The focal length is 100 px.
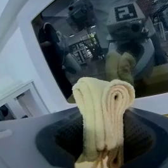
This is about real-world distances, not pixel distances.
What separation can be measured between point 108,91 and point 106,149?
0.060 meters

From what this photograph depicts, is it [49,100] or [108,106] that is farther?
[49,100]

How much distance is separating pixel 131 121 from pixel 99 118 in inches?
1.18

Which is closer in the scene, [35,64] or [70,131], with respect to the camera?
[70,131]

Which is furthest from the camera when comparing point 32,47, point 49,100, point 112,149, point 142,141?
point 49,100

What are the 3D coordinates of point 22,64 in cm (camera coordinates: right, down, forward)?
(-74.3, -19.9, 108.7)

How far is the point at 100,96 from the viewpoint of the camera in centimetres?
9.6

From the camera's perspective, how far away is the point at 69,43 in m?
0.131

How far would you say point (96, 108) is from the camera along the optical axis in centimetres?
9.5

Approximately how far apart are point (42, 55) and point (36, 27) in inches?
1.92

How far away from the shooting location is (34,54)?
172mm

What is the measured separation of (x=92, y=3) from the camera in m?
0.085

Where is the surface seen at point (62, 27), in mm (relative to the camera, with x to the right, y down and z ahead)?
(-34, -77, 121)

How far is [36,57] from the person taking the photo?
174 mm

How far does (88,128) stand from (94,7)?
132 millimetres

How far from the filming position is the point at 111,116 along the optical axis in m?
0.094

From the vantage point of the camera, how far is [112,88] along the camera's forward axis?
3.67 inches

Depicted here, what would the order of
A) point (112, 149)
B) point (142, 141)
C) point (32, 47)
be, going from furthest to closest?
1. point (32, 47)
2. point (112, 149)
3. point (142, 141)

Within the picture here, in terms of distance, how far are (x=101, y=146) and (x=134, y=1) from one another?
153mm

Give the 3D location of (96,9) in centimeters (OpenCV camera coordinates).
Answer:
(1.1, -8.4, 8.8)

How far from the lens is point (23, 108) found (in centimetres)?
176.9

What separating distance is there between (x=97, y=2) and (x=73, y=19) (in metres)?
0.039

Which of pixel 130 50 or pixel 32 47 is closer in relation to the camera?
pixel 130 50
